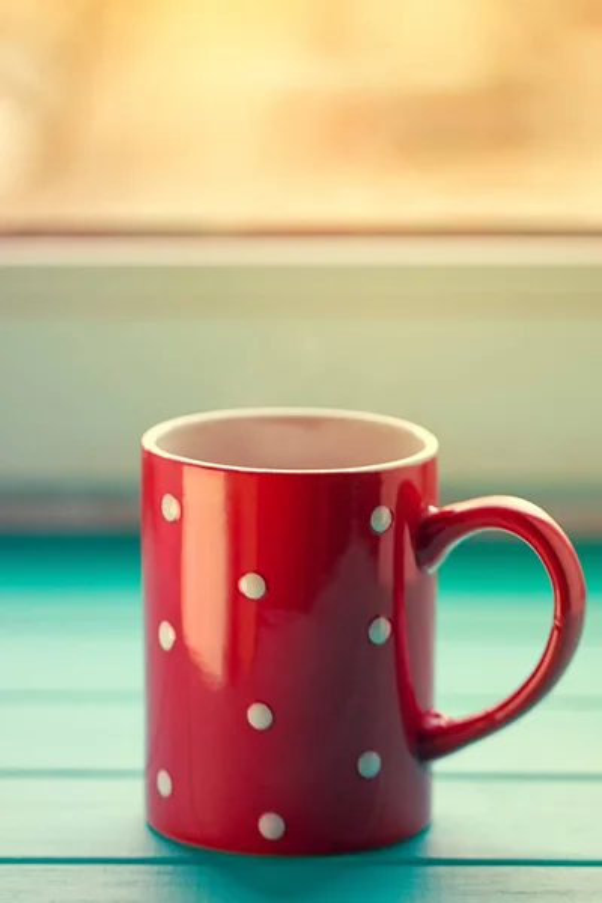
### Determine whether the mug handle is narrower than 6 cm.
Yes.

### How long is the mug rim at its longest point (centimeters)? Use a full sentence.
Tip to tip, the mug rim measures about 8.1 cm.

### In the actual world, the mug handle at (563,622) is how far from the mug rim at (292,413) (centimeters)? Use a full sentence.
From the mug handle at (563,622) to the mug rim at (292,413) it is 11.3 cm.

